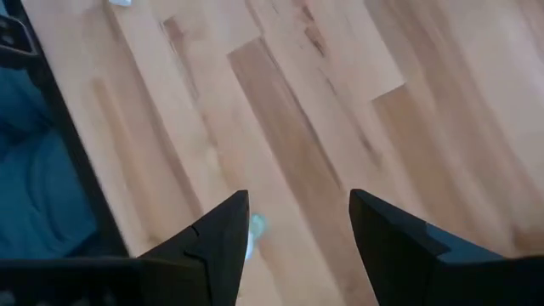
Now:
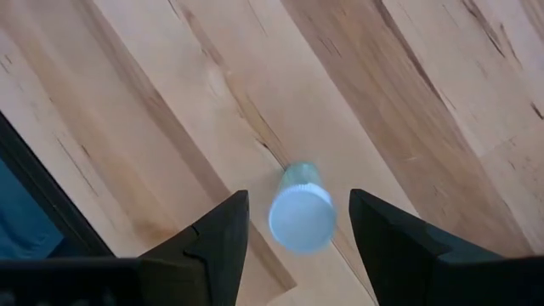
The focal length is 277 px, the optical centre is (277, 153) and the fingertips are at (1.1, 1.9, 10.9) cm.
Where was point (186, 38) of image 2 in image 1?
[200, 129]
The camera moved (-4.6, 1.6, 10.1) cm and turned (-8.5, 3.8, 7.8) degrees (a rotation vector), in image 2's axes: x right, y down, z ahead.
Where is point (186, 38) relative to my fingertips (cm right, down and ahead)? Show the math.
In image 1: (200, 129)
Lens distortion: small
Without the rotation = (200, 129) rotated by (8.5, -3.8, -7.8) degrees = (172, 98)
Parallax in y = 98 - 38 = 60 px
Pixels from centre = 98 - 153 = -55 px
Depth = (focal length × move down - pixels from centre × move ahead) / parallax = (277 × 1.6 - (-55) × 10.1) / 60 = (443.2 - (-555.5)) / 60 = 998.7 / 60 = 16.6 cm
Right of the camera = (x - centre x) × depth / focal length = (186 - 277) × 16.6 / 277 = -5.5 cm
Down from the camera = (y - centre y) × depth / focal length = (38 - 153) × 16.6 / 277 = -6.9 cm
Offset = (right, down, depth) - fingertips = (-5.5, -6.9, 16.6) - (1.1, 1.9, 10.9) = (-6.6, -8.8, 5.7) cm
Between the fingers? no
